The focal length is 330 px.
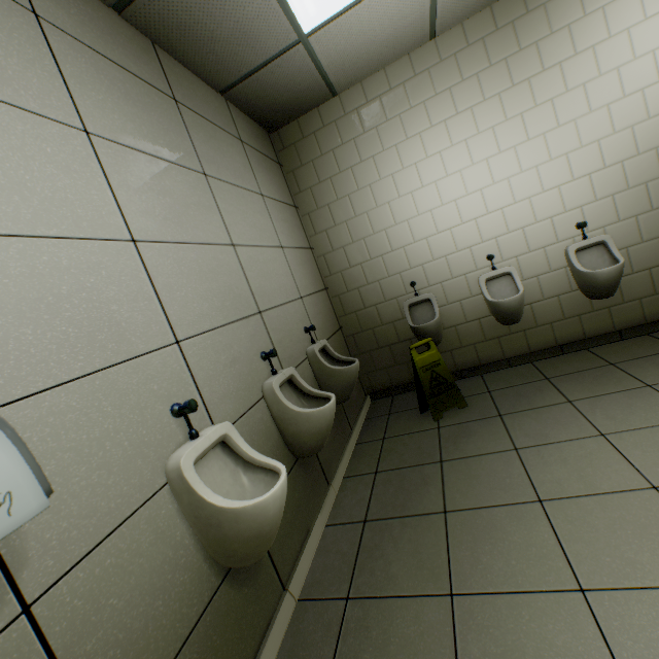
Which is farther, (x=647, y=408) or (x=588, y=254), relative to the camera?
(x=588, y=254)

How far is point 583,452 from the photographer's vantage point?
198 centimetres

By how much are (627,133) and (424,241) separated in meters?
1.87

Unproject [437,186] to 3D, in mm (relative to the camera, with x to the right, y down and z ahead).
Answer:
(1099, -1457, 3365)

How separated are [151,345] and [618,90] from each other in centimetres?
413

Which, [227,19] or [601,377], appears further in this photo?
[601,377]

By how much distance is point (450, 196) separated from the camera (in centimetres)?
335

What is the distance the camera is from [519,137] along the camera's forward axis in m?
3.09

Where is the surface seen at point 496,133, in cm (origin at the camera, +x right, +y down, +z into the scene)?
(159, -186, 313)

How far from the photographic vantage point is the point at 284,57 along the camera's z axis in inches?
103

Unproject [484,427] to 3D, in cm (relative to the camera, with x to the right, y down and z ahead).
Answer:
(122, 78, 260)

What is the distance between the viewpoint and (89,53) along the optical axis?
1566mm

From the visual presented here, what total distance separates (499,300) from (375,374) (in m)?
1.59

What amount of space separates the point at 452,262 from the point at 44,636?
364 cm

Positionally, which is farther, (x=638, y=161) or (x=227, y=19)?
(x=638, y=161)

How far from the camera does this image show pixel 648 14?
2684mm

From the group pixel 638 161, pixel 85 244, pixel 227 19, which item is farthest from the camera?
pixel 638 161

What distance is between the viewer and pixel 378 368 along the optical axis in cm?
394

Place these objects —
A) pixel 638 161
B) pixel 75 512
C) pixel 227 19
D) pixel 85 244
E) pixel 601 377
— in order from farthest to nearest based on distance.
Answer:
pixel 638 161, pixel 601 377, pixel 227 19, pixel 85 244, pixel 75 512

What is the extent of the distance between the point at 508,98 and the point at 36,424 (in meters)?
4.06

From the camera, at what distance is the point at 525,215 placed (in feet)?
10.5

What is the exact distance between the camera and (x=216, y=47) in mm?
2303

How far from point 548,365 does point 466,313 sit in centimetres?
91
